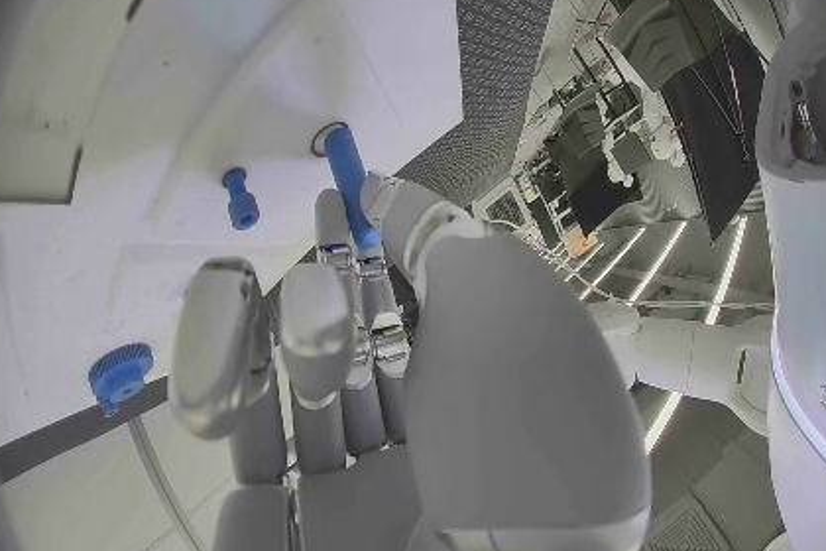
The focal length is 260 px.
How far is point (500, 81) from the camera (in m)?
0.194
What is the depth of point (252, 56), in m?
0.063
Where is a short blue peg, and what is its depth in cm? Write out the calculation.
Pixel: (240, 197)
Opposite edges: (235, 167), (246, 229)
Size in the image = sqrt((246 - 235)^2 + (229 - 167)^2) = 63 px
True size: about 2.4 cm
Depth = focal length * true size / size in the image = 260 * 2.4 / 63 = 9.9 cm
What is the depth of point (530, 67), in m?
0.200
